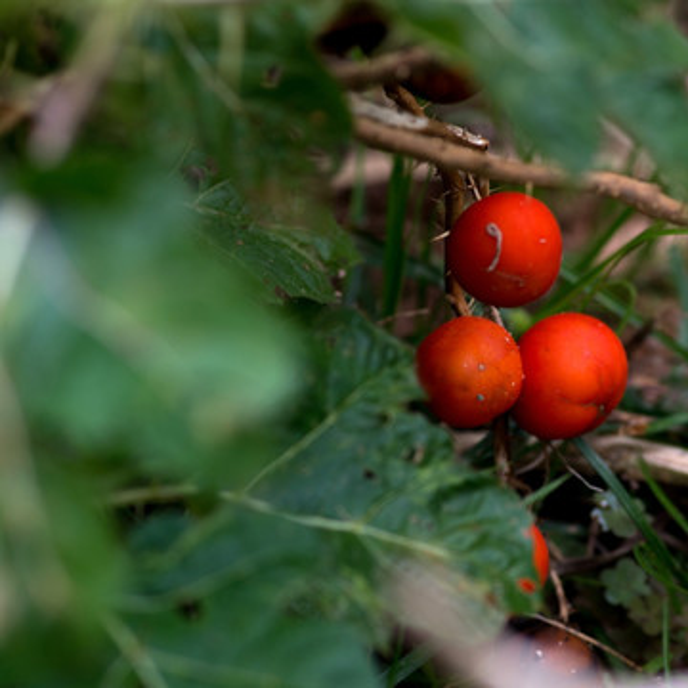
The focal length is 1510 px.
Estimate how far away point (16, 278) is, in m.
0.23
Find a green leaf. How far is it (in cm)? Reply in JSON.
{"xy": [278, 245], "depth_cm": 33.4}
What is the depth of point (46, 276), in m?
0.23
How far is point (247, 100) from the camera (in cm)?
26.1
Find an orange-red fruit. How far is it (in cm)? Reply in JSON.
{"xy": [570, 375], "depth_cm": 32.6}
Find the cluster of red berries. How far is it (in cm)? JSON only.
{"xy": [543, 356], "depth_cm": 32.8}
